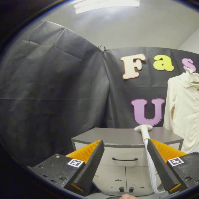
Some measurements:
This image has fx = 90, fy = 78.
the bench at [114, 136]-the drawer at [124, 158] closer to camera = the drawer
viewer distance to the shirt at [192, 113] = 309mm
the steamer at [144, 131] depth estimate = 354mm
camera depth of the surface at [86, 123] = 637mm
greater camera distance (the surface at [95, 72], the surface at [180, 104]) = the surface at [95, 72]
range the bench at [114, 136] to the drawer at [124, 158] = 141mm
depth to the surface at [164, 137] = 289mm
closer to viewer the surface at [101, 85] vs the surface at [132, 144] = the surface at [132, 144]
